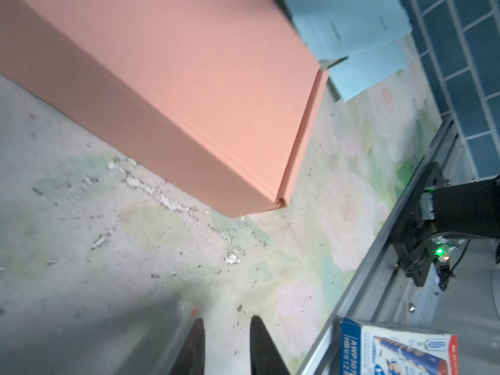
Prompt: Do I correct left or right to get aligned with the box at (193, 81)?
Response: left

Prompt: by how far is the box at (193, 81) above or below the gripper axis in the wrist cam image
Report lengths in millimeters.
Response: up: 91

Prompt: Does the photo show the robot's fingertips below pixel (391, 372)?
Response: no

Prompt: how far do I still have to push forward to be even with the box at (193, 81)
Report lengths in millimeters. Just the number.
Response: 37

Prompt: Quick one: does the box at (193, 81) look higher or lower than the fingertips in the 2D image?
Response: higher

